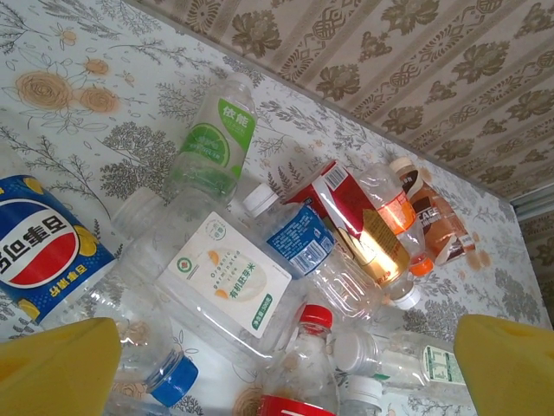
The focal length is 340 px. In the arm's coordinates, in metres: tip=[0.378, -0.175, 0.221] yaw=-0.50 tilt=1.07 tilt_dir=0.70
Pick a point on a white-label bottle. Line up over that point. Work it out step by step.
White-label bottle: at (227, 282)
Where the gripper would land: (143, 369)
Offset right in the picture ≈ 0.046 m
Offset up in the picture ≈ 0.059 m
Picture right, in the arm's axes = (cos(yaw), sin(yaw)) = (cos(-0.50), sin(-0.50)) = (0.878, -0.479)
Picture up, in the arm's axes = (-sin(yaw), cos(yaw)) = (0.479, 0.878)
Move = offset right × picture right + offset up × picture up = 0.046 × (0.878, -0.479) + 0.059 × (0.479, 0.878) = (0.069, 0.030) m
Target = tip + move = (0.378, -0.175) + (0.069, 0.030) = (0.447, -0.145) m
Length of the move = √(0.069² + 0.030²) = 0.075 m
Already lined up (within 0.02 m)? 0.075 ≥ 0.02, so no
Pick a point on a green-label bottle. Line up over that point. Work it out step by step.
Green-label bottle: at (216, 139)
Where the gripper would land: (143, 369)
Offset right in the picture ≈ 0.023 m
Offset up in the picture ≈ 0.181 m
Picture right, in the arm's axes = (cos(yaw), sin(yaw)) = (cos(-0.50), sin(-0.50)) = (0.878, -0.479)
Picture up, in the arm's axes = (-sin(yaw), cos(yaw)) = (0.479, 0.878)
Move = offset right × picture right + offset up × picture up = 0.023 × (0.878, -0.479) + 0.181 × (0.479, 0.878) = (0.107, 0.148) m
Target = tip + move = (0.378, -0.175) + (0.107, 0.148) = (0.485, -0.027) m
Length of the move = √(0.107² + 0.148²) = 0.183 m
Already lined up (within 0.02 m)? 0.183 ≥ 0.02, so no
